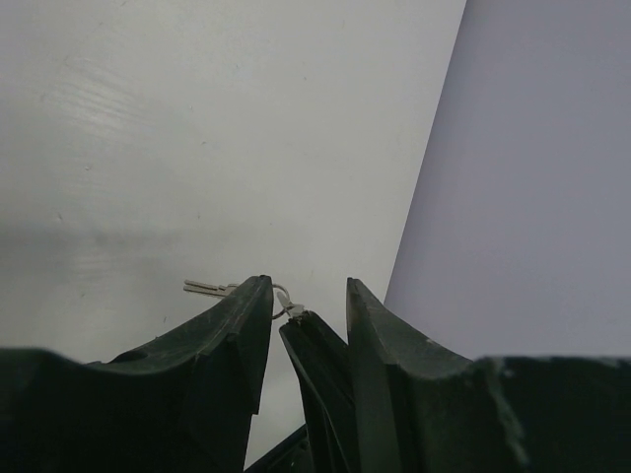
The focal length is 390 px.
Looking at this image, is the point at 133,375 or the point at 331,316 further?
the point at 331,316

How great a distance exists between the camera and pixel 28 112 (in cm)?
15.2

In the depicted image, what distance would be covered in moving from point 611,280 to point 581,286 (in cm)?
4.0

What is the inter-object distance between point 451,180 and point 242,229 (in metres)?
0.505

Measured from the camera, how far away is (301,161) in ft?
1.086

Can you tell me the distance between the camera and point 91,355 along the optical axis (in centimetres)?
20.5

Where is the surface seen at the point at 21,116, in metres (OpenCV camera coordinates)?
(-0.118, -0.049, 0.151)

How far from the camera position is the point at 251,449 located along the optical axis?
39.6cm

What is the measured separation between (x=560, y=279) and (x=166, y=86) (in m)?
0.623

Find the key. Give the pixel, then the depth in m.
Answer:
(207, 289), 0.271 m

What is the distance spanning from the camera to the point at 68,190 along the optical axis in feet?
0.568

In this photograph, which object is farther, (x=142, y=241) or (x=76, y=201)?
(x=142, y=241)

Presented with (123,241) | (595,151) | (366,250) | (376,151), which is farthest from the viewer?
(595,151)

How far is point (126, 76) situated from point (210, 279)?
14.0 centimetres

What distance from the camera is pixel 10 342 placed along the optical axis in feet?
0.554

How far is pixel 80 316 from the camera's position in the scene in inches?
7.64

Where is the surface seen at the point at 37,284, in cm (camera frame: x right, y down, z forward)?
(-12.7, 2.0, 17.2)

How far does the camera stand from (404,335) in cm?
8.8
